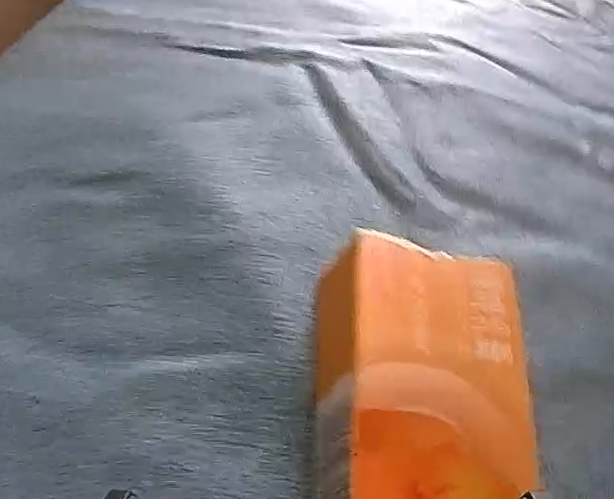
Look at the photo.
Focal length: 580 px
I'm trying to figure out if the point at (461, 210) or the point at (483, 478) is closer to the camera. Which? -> point at (483, 478)
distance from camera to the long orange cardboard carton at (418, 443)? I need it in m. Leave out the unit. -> 0.121
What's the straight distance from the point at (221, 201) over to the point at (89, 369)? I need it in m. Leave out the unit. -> 0.075
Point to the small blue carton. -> Not in this picture.
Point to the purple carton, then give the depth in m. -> Not in frame.
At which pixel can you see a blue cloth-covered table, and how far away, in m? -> (144, 169), 0.204 meters
